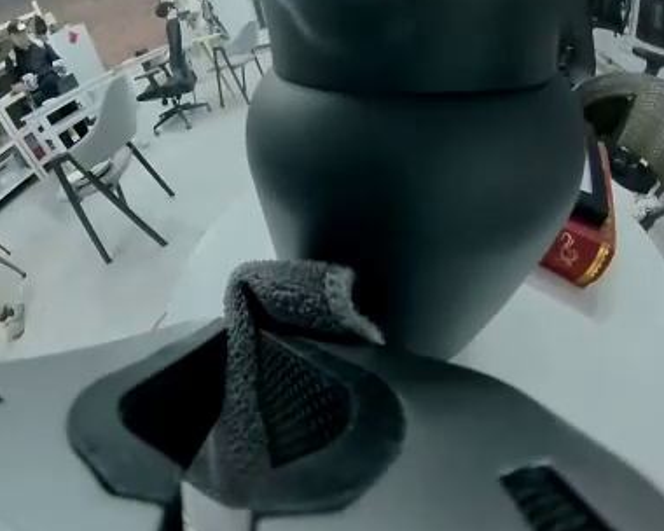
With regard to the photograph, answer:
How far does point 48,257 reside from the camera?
110.2cm

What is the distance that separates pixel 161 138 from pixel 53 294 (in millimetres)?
1760

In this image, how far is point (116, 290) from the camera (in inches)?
39.52

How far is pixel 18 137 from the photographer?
1322mm

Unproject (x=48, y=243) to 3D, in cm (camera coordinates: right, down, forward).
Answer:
(-193.1, -1.4, 117.0)

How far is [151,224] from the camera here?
1.254m

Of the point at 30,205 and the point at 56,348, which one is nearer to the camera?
the point at 56,348

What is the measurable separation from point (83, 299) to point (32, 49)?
2501 millimetres

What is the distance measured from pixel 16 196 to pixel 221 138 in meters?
2.743

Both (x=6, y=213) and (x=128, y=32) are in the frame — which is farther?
(x=128, y=32)

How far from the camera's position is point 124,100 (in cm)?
70.2

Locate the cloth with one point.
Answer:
[280, 311]

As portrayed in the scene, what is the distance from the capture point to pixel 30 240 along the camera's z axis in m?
1.192

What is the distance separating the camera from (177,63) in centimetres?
164.4

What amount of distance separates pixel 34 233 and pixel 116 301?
1.381 metres

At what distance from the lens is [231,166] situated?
153.5 cm

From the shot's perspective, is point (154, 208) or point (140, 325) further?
point (154, 208)

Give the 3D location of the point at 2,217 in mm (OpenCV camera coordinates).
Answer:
(-3343, -231, 1359)
